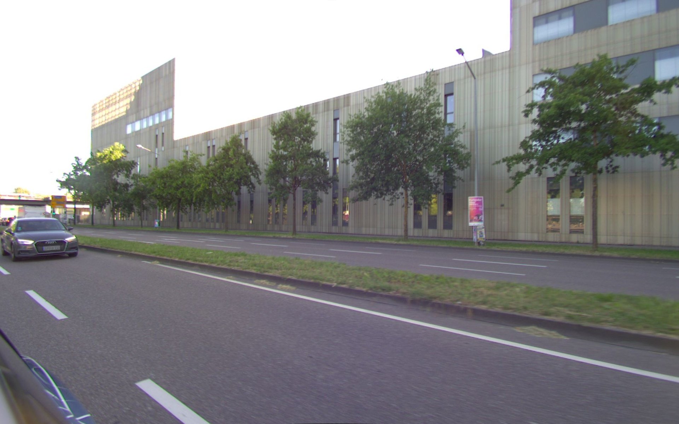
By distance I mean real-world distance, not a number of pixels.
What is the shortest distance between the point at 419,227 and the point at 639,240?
1389 centimetres

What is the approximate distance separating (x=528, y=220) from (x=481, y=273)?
18.2m

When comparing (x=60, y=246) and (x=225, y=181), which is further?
(x=225, y=181)

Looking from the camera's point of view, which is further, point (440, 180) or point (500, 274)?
point (440, 180)

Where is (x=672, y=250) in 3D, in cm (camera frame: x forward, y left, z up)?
(1637, -1568, -180)

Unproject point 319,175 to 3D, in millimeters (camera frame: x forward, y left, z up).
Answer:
(28029, 1199, 2748)

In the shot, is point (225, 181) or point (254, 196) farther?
point (254, 196)

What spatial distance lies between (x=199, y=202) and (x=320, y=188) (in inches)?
803

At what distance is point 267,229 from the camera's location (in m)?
41.8

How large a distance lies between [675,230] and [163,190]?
42700mm

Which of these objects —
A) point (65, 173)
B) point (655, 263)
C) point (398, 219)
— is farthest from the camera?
point (65, 173)

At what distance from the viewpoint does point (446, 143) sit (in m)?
21.1

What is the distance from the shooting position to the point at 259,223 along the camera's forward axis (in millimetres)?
42789

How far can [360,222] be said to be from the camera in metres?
33.3

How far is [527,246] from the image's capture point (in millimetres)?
19385

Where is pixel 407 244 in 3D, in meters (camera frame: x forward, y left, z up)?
(20.99, -4.38, -1.94)

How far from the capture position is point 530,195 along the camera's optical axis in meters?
24.2

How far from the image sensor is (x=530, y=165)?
19.7 metres

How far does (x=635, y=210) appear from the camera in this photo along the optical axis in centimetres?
2077

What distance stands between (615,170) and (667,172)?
13.8 ft

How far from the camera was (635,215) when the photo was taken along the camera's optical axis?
2077cm

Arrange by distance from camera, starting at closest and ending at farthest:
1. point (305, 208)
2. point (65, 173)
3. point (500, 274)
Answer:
point (500, 274), point (305, 208), point (65, 173)

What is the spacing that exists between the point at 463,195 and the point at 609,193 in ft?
29.1
